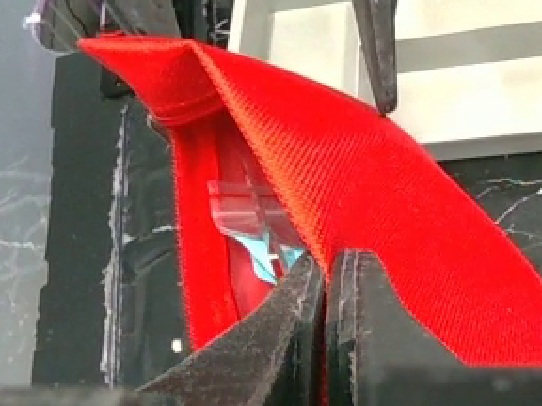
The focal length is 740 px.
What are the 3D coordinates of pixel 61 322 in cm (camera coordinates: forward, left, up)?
(47.6, 12.6, -7.3)

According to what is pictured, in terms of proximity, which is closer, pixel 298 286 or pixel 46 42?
pixel 298 286

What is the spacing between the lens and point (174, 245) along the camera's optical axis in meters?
0.469

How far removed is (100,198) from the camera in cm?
50.6

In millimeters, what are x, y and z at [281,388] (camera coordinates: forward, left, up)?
(84, -1, -21)

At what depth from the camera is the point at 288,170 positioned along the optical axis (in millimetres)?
159

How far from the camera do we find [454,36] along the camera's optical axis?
41.9cm

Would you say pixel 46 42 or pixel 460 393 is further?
pixel 46 42

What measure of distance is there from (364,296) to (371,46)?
14.5 centimetres

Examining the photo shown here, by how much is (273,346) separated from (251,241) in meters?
0.120

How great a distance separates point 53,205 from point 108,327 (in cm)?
10.7

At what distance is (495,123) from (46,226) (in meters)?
0.300

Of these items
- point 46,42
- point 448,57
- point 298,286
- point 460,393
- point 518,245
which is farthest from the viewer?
point 46,42

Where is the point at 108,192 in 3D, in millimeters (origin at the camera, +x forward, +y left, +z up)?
(506, 105, 7)

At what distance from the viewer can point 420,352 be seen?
0.088 m

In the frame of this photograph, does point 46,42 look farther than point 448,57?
Yes

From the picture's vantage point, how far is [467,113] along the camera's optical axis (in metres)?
0.423

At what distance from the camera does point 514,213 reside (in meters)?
0.389

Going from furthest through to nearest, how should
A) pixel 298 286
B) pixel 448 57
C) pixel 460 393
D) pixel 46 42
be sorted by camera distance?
pixel 46 42, pixel 448 57, pixel 298 286, pixel 460 393

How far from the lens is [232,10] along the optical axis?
539 millimetres

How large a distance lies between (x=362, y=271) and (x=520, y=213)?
288mm

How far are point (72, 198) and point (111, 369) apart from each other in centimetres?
12.8

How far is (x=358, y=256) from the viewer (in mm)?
136
